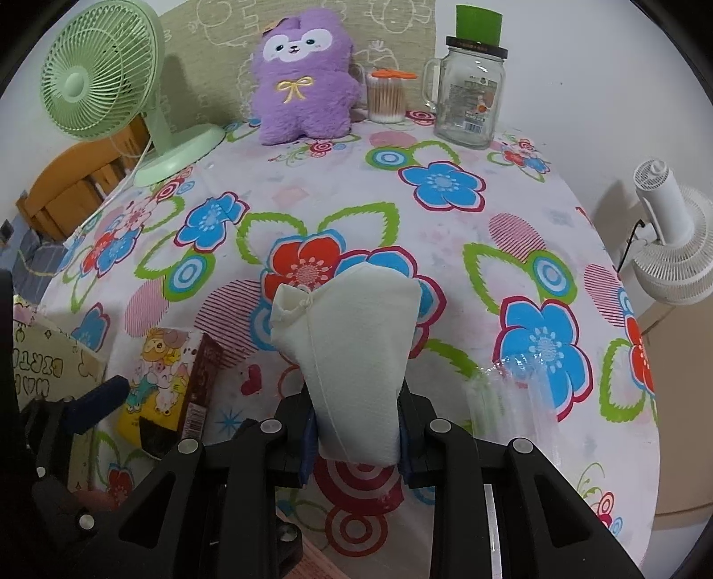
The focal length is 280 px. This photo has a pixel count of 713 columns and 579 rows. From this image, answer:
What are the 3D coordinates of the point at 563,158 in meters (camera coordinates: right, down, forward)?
(0.418, -0.294, 0.369)

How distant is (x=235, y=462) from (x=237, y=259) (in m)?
0.165

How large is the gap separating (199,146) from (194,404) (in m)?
0.381

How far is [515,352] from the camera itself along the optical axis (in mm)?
144

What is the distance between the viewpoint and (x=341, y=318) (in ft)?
0.318

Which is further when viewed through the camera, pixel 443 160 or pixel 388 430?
pixel 443 160

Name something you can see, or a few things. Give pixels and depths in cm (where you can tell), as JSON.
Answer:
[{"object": "purple plush toy", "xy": [303, 80], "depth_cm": 24.2}, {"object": "folded white cloth", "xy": [357, 348], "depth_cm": 9.1}, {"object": "glass mug jar", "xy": [470, 98]}, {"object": "round table", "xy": [557, 232], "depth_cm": 19.9}, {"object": "green desk fan", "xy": [103, 85]}, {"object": "white fan", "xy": [673, 250]}]

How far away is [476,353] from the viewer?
0.146 metres

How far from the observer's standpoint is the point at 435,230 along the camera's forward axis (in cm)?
19.9

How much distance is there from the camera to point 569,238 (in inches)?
7.67

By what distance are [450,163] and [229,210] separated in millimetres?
233

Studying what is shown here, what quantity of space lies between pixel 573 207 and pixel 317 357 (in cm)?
31.8

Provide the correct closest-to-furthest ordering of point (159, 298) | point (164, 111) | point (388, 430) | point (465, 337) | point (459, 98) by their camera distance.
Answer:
point (388, 430) < point (465, 337) < point (159, 298) < point (459, 98) < point (164, 111)

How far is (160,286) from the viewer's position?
18.7 cm

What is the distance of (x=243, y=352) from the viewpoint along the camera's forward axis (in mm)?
153

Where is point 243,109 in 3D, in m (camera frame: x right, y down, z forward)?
(-0.201, -0.357, 0.376)

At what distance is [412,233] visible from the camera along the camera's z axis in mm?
199

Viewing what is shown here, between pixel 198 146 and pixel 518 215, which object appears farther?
pixel 198 146
